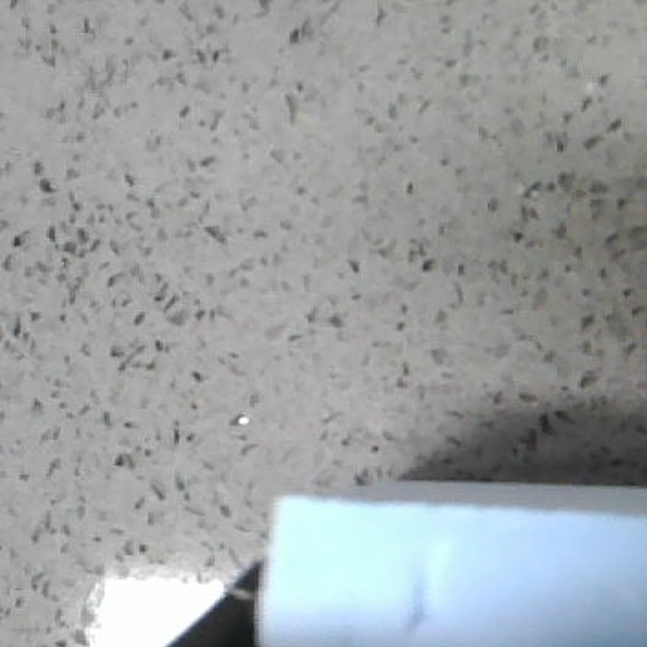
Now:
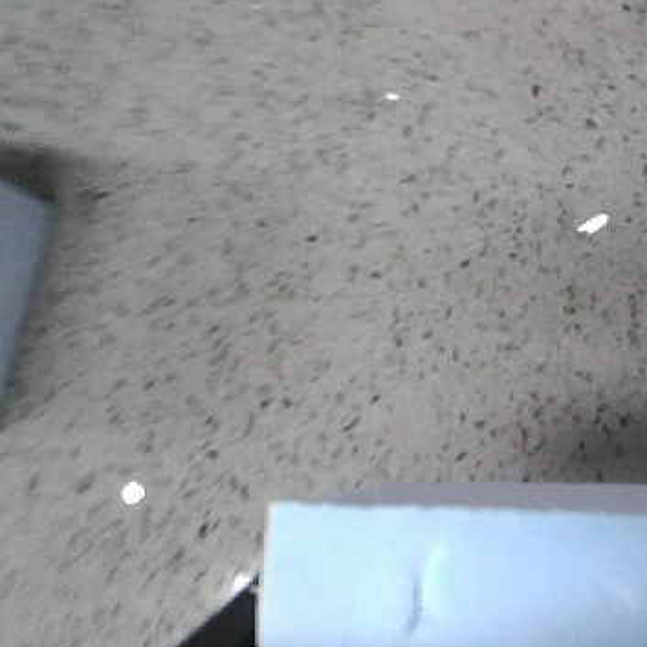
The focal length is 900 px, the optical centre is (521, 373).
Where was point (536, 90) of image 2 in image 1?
out of view
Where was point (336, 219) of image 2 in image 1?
out of view
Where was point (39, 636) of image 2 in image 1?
out of view
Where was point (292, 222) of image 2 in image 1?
out of view
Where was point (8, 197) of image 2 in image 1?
out of view
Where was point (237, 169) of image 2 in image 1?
out of view
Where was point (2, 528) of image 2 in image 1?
out of view
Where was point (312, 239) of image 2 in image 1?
out of view
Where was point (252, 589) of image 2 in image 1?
on the gripper
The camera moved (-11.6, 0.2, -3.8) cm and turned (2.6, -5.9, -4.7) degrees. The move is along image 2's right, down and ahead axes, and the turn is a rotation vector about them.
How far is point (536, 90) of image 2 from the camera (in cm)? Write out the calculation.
Match in image 1: out of view, so can't triangulate
Depth by eye ≈ 22.1 cm
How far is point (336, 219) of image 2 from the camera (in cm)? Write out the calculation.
Match in image 1: out of view, so can't triangulate
Depth by eye ≈ 22.4 cm
